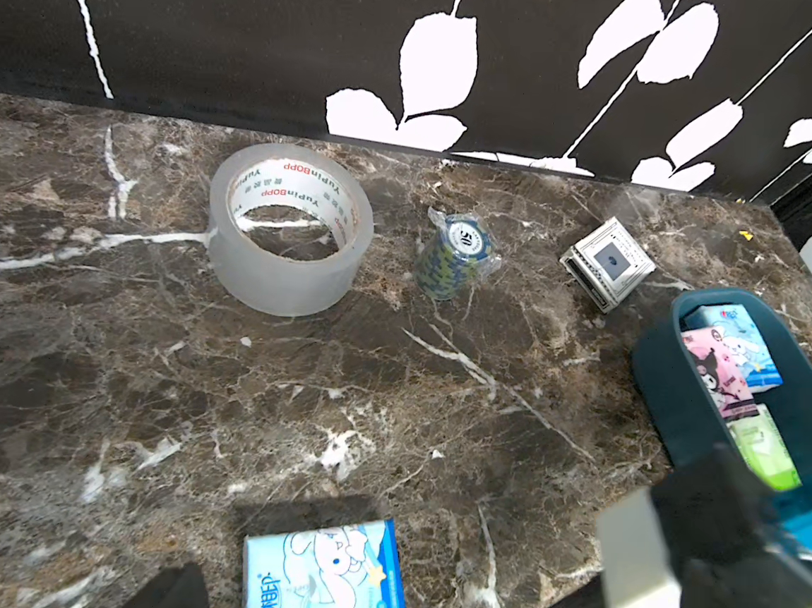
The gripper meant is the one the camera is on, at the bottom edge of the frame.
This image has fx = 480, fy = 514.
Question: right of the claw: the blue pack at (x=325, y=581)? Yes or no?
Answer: no

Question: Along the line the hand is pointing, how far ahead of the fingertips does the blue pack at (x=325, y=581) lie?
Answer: 3 inches

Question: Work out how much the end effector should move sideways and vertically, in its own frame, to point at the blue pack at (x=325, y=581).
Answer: left 2 inches / down 5 inches

